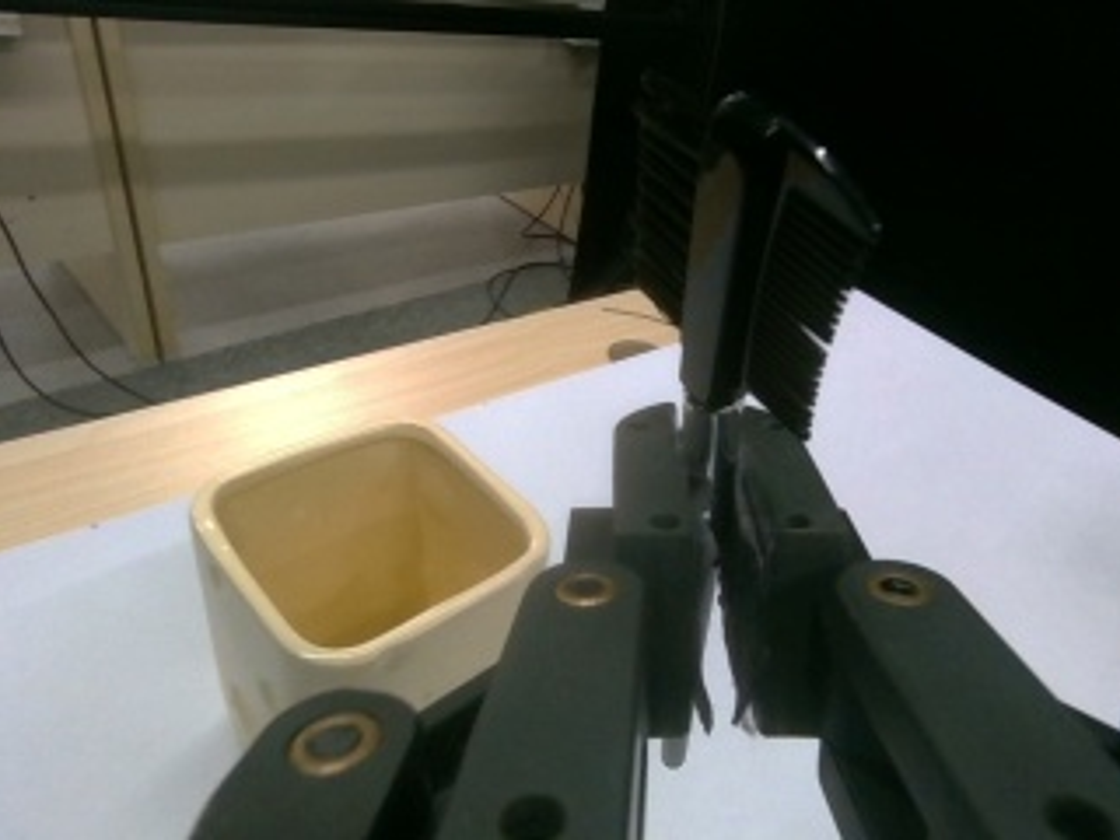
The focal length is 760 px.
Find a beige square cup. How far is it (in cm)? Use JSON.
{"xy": [372, 547], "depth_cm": 27.2}
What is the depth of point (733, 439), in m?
0.096
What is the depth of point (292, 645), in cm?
17.9
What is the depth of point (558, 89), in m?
1.716
